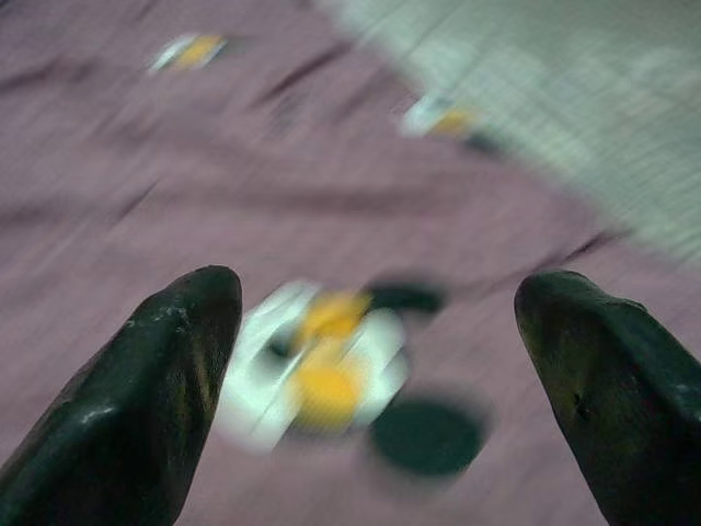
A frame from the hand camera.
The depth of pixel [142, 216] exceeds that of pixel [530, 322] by 0.20 m.
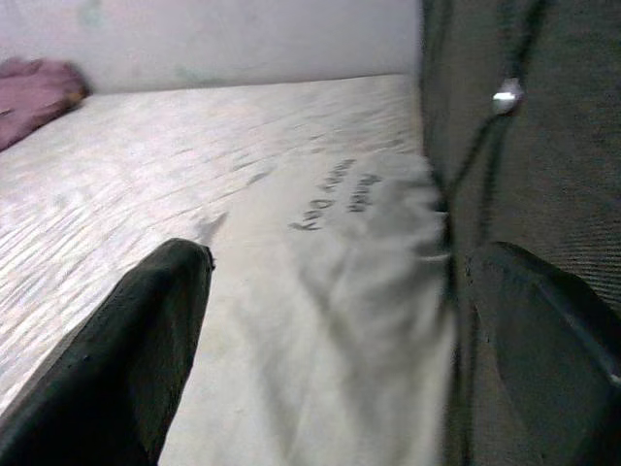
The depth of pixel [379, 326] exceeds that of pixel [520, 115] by 0.12 m.
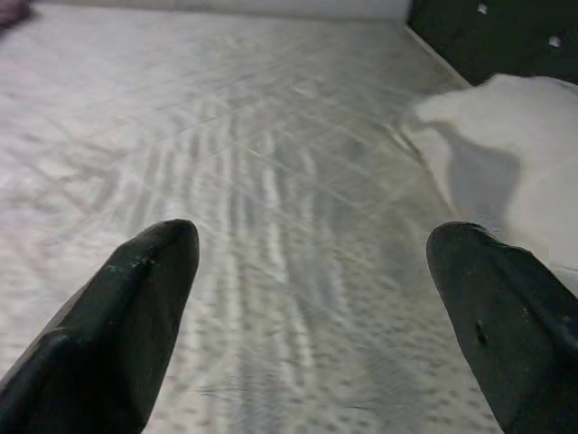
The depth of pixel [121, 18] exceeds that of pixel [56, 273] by 0.66 m.
